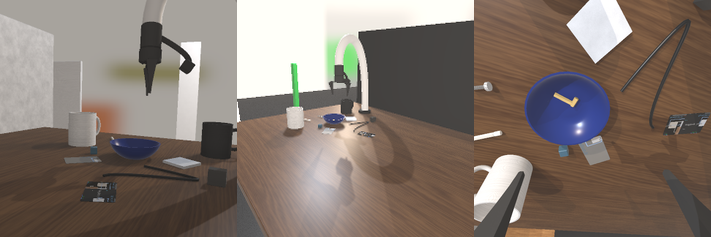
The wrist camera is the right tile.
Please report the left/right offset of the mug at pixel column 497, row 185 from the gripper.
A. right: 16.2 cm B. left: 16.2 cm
B
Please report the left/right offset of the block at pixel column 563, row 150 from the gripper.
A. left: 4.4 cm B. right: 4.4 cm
A
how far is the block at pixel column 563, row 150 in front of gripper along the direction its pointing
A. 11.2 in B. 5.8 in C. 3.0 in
B
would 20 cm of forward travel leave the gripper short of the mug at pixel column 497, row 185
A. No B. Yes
A
